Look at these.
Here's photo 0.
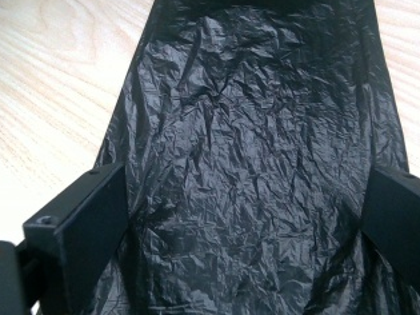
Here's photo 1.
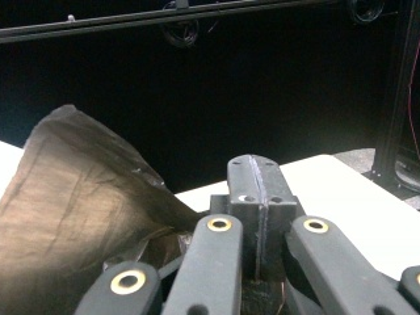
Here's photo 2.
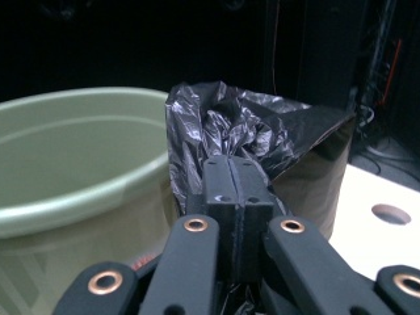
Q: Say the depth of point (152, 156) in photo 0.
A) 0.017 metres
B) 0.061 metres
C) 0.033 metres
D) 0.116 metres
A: D
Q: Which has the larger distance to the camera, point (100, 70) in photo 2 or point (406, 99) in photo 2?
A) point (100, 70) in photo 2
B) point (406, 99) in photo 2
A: B
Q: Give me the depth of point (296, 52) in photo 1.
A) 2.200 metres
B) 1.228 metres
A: B
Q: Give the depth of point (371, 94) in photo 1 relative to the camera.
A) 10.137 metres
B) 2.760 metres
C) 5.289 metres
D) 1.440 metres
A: D
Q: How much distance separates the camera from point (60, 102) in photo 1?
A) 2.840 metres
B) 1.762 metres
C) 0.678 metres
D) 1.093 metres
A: D
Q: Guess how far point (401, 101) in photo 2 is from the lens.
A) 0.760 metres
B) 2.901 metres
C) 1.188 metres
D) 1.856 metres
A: D
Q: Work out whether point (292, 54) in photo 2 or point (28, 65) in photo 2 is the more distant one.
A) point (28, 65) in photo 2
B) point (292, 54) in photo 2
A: B
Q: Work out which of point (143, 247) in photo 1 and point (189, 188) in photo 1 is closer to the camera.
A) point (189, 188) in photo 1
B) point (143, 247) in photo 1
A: B
